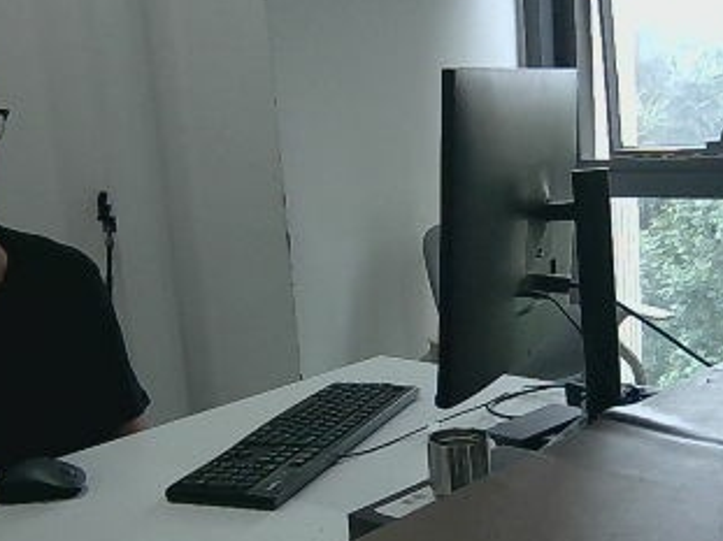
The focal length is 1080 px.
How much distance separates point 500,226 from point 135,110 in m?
1.723

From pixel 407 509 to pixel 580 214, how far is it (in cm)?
41.1

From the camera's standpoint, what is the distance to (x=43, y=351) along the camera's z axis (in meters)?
1.497

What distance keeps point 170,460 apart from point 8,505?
203mm

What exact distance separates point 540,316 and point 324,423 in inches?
12.90

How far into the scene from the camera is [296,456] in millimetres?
1287

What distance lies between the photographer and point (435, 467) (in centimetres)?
98.2

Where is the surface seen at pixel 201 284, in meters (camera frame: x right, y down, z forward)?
(-0.393, 0.036, 2.688)

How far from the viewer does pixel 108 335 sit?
5.226 feet

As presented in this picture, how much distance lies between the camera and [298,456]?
128.6cm

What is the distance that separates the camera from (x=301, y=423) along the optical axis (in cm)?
141.7

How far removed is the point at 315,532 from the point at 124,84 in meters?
1.775

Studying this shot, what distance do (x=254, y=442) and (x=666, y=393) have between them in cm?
51.6

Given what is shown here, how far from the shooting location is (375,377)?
5.580 ft

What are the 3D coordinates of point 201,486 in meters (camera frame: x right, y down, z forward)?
(-0.181, 0.244, 1.218)

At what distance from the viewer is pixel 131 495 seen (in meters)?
1.253

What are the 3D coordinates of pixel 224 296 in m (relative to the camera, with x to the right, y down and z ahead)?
(-0.331, 0.063, 2.637)

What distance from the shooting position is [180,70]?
2592 mm
